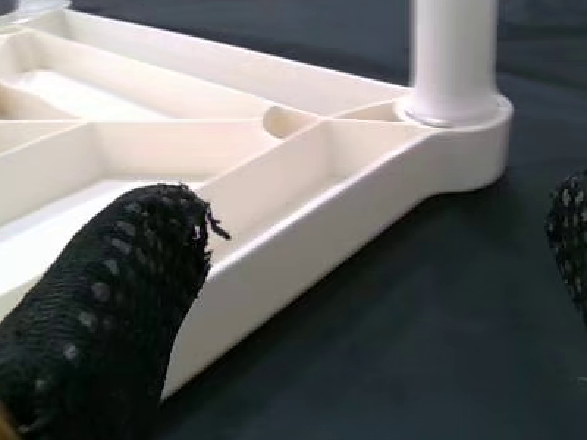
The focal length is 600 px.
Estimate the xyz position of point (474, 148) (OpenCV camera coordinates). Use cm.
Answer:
(7.8, -3.0, 24.7)

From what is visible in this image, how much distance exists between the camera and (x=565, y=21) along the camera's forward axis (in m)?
0.456

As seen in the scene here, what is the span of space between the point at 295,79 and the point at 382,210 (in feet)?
0.421

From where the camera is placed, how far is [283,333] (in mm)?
208

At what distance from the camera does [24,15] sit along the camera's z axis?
1.711ft

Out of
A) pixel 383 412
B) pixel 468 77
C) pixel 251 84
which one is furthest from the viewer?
pixel 251 84

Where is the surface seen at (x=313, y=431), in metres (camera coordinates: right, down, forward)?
(0.006, 0.062, 0.175)

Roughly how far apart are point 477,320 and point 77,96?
1.092ft

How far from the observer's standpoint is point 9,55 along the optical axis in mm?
490

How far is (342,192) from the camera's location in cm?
21.6

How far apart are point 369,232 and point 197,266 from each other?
0.481 feet

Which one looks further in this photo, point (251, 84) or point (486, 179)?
point (251, 84)

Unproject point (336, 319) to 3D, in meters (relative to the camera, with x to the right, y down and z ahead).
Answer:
(0.016, 0.035, 0.210)

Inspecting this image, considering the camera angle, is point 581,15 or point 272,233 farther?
point 581,15

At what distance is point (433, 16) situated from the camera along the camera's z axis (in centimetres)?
23.4

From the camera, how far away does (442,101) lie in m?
0.248

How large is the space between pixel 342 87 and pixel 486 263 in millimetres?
133

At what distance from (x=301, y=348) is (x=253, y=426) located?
1.25 inches

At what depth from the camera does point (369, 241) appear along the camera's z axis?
0.242 metres

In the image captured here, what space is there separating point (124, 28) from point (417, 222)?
12.77 inches

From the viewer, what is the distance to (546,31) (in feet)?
1.449

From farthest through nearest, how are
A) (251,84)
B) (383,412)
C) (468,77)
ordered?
(251,84) → (468,77) → (383,412)

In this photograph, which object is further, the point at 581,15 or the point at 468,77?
the point at 581,15
